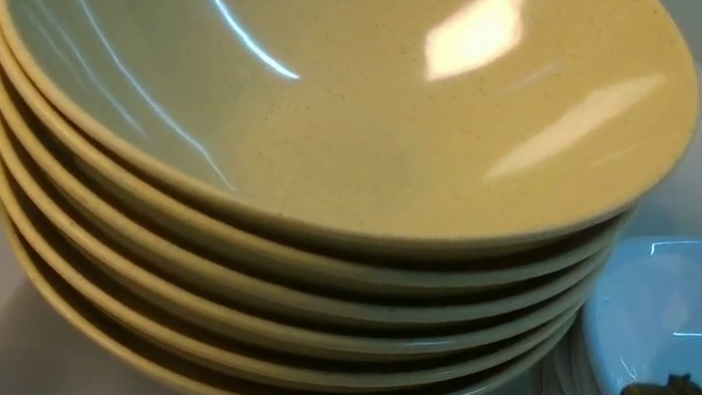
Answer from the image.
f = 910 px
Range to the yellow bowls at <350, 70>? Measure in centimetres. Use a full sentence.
In camera coordinates, the yellow bowls at <350, 70> has a depth of 38.0 centimetres.
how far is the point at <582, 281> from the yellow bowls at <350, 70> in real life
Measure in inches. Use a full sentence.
In the real scene, the yellow bowls at <350, 70> and the point at <582, 281> are separated by 5.7 inches, point to point.
